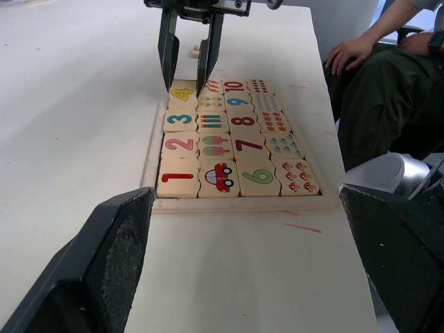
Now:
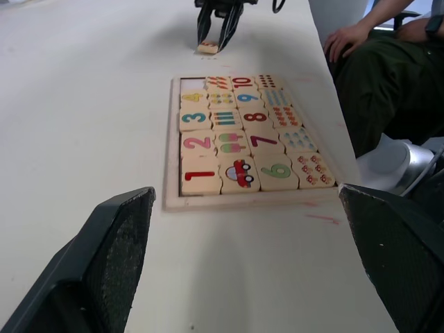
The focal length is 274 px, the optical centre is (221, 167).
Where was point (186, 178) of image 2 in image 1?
[163, 180]
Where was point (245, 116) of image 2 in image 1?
[233, 119]
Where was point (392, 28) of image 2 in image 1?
[395, 43]
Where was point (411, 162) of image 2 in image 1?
[405, 175]
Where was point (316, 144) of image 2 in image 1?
[302, 151]
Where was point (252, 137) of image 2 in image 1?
[237, 141]
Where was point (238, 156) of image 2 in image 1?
[220, 159]
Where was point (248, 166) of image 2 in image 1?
[229, 170]
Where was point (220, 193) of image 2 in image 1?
[197, 197]
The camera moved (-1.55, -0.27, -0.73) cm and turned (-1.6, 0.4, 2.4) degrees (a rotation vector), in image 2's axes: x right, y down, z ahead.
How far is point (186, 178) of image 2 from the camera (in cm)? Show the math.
In image 1: (163, 180)
Lens distortion: small
Corrected for the turn = (163, 180) rotated by (1.6, -0.4, -2.4) degrees = (161, 175)
Disparity in x = 161 - 186 = -25 px
Pixels from centre = 161 - 221 = -60 px
Depth = (focal length * move right - pixels from centre * move ahead) / disparity = (274 * (-1.55) - (-60) * (-0.73)) / (-25) = (-424.7 - 43.8) / (-25) = -468.5 / (-25) = 18.7 cm
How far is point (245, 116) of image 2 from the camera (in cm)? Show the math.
In image 1: (233, 119)
Lens distortion: small
Corrected for the turn = (233, 119) rotated by (1.6, -0.4, -2.4) degrees = (229, 111)
Disparity in x = 229 - 245 = -16 px
Pixels from centre = 229 - 221 = 8 px
Depth = (focal length * move right - pixels from centre * move ahead) / disparity = (274 * (-1.55) - 8 * (-0.73)) / (-16) = (-424.7 - (-5.84)) / (-16) = -418.86 / (-16) = 26.2 cm
